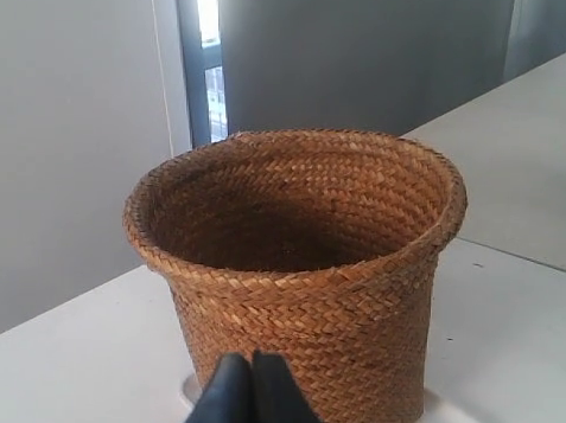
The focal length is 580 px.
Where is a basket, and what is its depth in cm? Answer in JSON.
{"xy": [296, 242], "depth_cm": 58.7}
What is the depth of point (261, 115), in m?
1.38
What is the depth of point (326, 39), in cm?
143.4
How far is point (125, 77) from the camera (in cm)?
116.0
